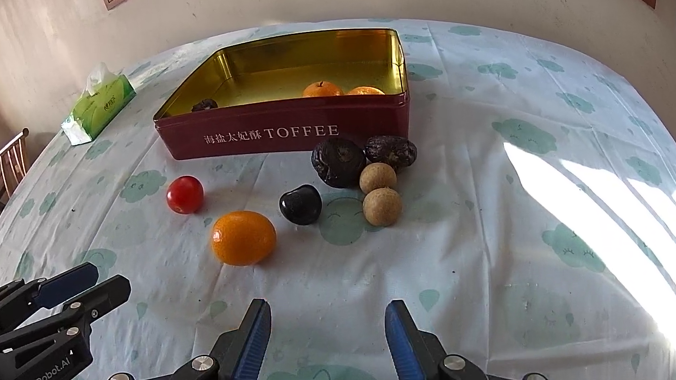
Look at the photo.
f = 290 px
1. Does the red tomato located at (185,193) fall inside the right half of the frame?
No
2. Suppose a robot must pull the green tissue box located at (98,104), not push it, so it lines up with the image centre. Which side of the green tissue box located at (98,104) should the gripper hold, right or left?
Right
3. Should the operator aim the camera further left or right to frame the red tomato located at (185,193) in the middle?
Left
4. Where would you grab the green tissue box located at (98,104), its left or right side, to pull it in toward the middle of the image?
Right
